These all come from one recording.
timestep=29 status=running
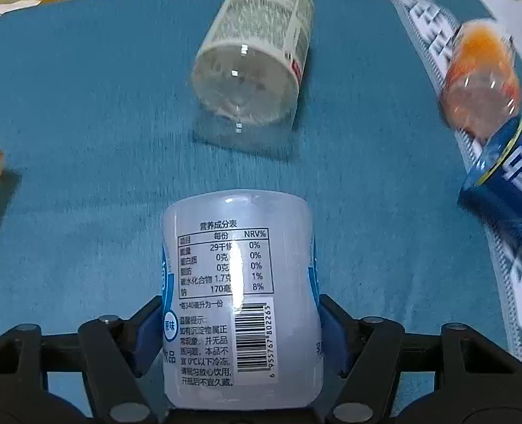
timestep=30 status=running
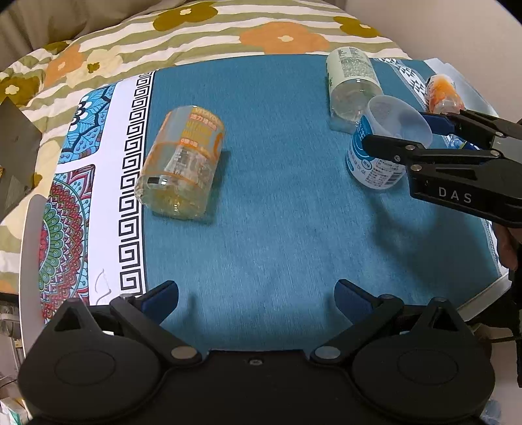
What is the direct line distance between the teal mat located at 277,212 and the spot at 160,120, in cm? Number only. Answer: 17
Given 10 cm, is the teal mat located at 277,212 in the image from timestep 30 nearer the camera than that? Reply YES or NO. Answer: NO.
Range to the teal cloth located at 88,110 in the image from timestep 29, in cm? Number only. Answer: 23
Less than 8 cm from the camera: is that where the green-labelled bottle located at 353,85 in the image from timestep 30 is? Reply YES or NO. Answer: NO.
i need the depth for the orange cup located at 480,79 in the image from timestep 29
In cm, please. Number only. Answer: 21
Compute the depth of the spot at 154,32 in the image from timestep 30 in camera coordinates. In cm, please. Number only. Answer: 64
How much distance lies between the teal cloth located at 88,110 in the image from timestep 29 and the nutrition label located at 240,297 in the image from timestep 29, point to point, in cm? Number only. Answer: 18
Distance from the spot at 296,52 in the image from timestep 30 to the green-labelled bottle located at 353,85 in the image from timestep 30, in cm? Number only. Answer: 55
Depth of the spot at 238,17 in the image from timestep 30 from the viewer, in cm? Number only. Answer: 66
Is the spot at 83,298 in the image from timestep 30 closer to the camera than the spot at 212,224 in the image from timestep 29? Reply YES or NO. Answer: NO.
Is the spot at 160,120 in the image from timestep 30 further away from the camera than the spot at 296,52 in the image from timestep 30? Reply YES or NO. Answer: NO.
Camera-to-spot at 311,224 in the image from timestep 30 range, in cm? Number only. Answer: 21
